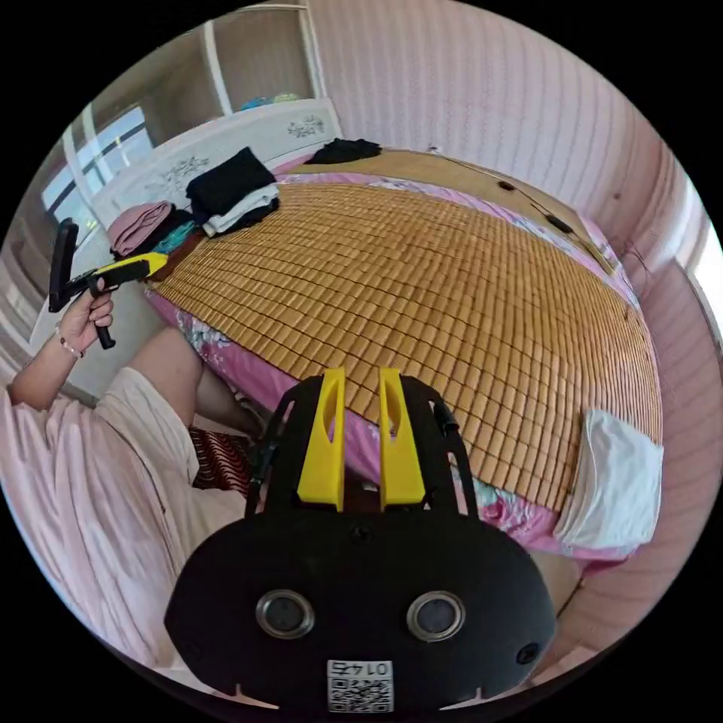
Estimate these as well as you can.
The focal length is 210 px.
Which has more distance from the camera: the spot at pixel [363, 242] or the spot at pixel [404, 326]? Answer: the spot at pixel [363, 242]
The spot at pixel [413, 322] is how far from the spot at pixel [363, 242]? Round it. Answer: roughly 26 centimeters
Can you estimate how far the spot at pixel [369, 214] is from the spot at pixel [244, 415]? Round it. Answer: roughly 76 centimeters
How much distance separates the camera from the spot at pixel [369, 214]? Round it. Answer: roughly 52 centimeters
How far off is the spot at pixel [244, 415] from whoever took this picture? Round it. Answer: roughly 65 centimeters
